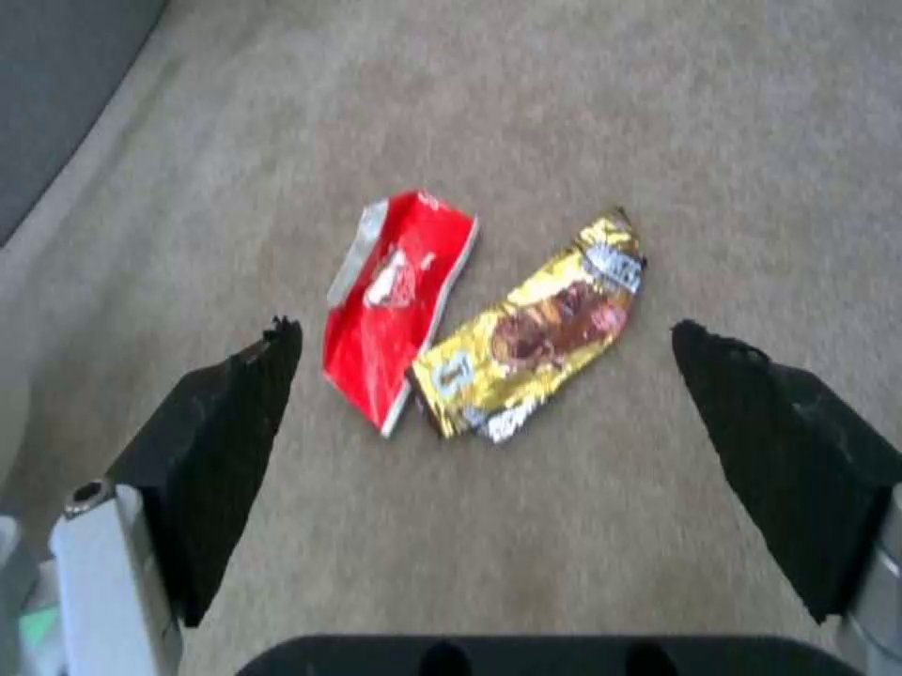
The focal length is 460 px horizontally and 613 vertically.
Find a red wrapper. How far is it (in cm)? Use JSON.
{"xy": [405, 259], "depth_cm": 37.8}
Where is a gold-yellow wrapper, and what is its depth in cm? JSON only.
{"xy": [484, 378], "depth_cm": 33.8}
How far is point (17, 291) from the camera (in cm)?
57.9
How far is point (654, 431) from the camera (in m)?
0.302
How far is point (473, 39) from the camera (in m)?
0.545
